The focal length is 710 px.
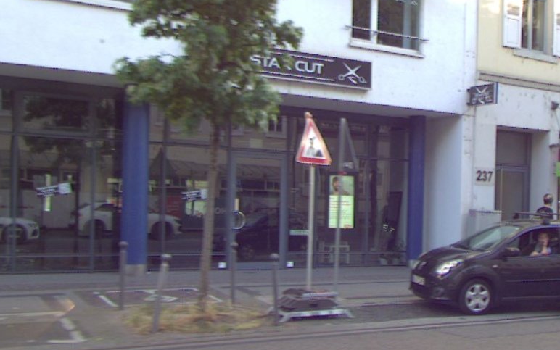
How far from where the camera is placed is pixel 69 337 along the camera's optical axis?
8392 millimetres

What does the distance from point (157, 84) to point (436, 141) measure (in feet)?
32.5

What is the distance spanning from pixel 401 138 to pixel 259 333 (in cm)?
1057

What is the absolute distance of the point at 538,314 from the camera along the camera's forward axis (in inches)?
401

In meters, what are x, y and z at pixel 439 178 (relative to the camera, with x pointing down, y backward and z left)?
(0.08, -17.24, -3.94)

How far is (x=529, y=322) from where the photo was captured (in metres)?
9.36

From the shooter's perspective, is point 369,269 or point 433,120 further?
point 433,120

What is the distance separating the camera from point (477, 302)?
11.0m

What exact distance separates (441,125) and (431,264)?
6813 millimetres

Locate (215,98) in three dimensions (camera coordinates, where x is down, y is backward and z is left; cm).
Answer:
(-95, -948, 80)

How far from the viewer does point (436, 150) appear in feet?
57.1

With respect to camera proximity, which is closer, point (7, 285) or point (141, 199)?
point (7, 285)

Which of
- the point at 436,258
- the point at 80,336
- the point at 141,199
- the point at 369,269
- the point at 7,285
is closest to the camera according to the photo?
the point at 80,336

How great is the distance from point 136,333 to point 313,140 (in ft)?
14.7

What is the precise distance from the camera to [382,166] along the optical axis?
19.2m

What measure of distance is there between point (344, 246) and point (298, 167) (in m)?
6.01

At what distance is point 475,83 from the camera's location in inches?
646

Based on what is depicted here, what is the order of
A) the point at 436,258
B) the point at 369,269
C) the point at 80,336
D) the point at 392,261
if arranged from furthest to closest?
the point at 392,261
the point at 369,269
the point at 436,258
the point at 80,336

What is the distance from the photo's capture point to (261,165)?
23.4m

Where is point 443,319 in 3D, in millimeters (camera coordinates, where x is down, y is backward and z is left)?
(1949, -9772, -2305)

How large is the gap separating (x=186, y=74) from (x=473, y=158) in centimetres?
980

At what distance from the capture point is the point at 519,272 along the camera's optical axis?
11099 millimetres

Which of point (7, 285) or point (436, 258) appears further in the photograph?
point (7, 285)
